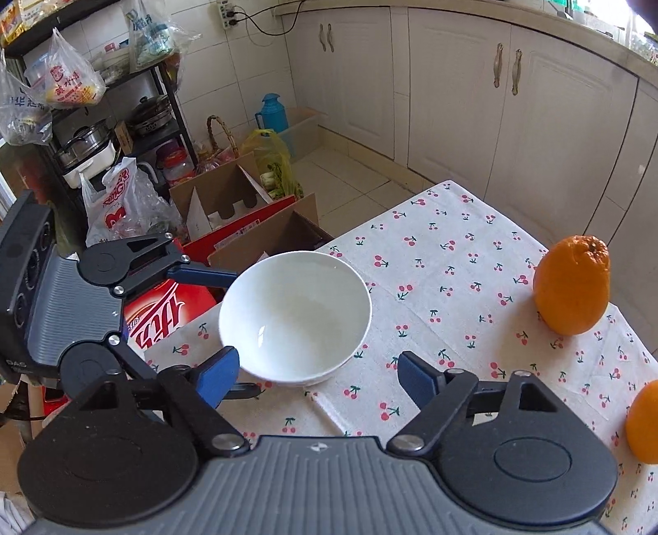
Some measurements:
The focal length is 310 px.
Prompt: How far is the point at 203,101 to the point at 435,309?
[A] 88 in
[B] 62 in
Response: B

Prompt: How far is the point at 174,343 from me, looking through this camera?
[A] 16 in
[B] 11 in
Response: B

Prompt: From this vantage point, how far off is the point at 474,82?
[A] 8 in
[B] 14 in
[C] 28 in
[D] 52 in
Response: C

